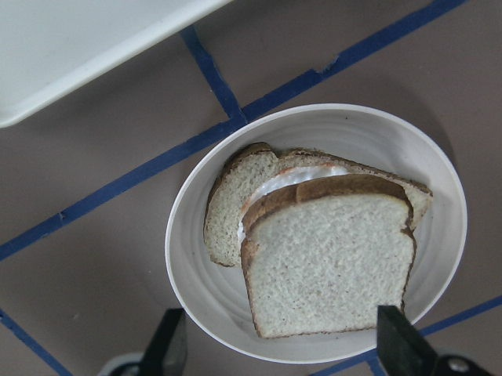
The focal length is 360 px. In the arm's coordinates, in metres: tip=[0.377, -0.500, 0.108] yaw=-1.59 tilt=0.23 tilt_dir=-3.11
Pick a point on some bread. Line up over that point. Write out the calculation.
Bread: pixel (328, 250)
Spot straight below the gripper: (271, 252)
Offset right in the image: about 0.034 m
Offset up in the image: about 0.001 m
Image right, in the arm's axes = (cos(yaw), sin(yaw)) = (cos(-1.59), sin(-1.59)) = (-0.019, -1.000)
Image up, in the arm's axes = (-sin(yaw), cos(yaw)) = (1.000, -0.019)
Move = offset right * image right + offset up * image up = 0.034 * (-0.019, -1.000) + 0.001 * (1.000, -0.019) = (0.000, -0.034) m
New position = tip + move = (0.377, -0.500) + (0.000, -0.034) = (0.377, -0.534) m
Distance to move = sqrt(0.000^2 + (-0.034)^2) = 0.034 m
Lined up to begin with (within 0.02 m)? 0.034 >= 0.02, so no
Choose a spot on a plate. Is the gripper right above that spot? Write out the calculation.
Plate: pixel (369, 136)
Spot straight below the gripper: (271, 252)
Offset right in the image: about 0.063 m
Offset up in the image: about 0.061 m
Image right, in the arm's axes = (cos(yaw), sin(yaw)) = (cos(-1.59), sin(-1.59)) = (-0.019, -1.000)
Image up, in the arm's axes = (-sin(yaw), cos(yaw)) = (1.000, -0.019)
Move = offset right * image right + offset up * image up = 0.063 * (-0.019, -1.000) + 0.061 * (1.000, -0.019) = (0.060, -0.064) m
New position = tip + move = (0.377, -0.500) + (0.060, -0.064) = (0.437, -0.564) m
Distance to move = sqrt(0.060^2 + (-0.064)^2) = 0.088 m
Lined up (within 0.02 m)? 0.088 >= 0.02, so no
